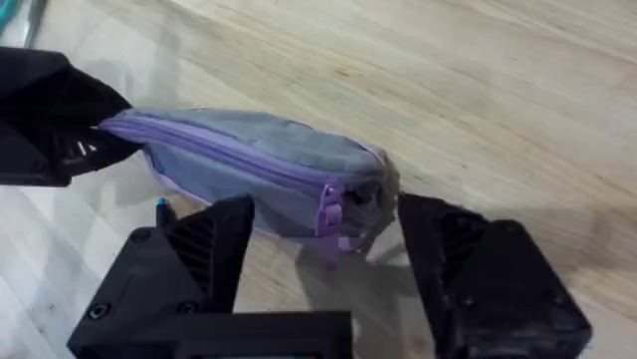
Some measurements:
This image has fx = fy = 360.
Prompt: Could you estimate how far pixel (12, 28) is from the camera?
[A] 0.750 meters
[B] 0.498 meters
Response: [B] 0.498 meters

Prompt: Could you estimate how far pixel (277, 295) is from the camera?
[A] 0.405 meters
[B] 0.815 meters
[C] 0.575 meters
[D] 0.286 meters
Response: [D] 0.286 meters

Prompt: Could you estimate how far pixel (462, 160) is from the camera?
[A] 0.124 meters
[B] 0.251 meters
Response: [B] 0.251 meters

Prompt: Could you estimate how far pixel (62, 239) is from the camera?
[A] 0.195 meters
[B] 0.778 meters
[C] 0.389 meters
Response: [C] 0.389 meters

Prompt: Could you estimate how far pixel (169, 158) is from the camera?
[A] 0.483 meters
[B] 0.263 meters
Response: [B] 0.263 meters

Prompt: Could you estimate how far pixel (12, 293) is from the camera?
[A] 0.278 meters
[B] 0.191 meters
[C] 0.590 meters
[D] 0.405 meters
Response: [D] 0.405 meters

